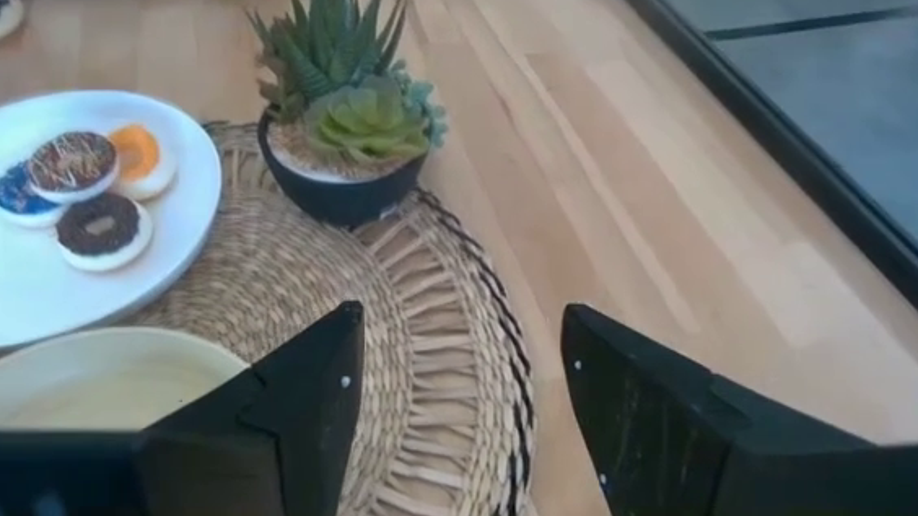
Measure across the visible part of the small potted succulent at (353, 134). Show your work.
Real span ≈ 12.3 cm
Edge pixels: (307, 7), (382, 214)
Span in the image = √((382 − 307)² + (214 − 7)²) = 220 px
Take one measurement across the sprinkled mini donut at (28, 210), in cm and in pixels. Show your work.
Real span ≈ 4.2 cm
Edge pixels: (2, 176), (47, 227)
Span in the image = √((47 − 2)² + (227 − 176)²) = 68 px
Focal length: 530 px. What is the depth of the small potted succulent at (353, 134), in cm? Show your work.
Distance from the camera = focal length × real span ÷ span in the image = 530 × 12.3 ÷ 220 = 29.6 cm
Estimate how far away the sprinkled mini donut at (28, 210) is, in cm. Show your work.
Distance from the camera = focal length × real span ÷ span in the image = 530 × 4.2 ÷ 68 = 32.7 cm
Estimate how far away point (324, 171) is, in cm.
29.2
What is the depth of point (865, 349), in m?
0.320
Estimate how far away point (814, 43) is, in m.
2.042
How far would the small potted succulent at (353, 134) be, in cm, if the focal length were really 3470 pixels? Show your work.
Distance from the camera = focal length × real span ÷ span in the image = 3470 × 12.3 ÷ 220 = 194.0 cm
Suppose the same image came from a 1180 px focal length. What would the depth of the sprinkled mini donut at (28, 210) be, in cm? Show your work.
Distance from the camera = focal length × real span ÷ span in the image = 1180 × 4.2 ÷ 68 = 72.9 cm
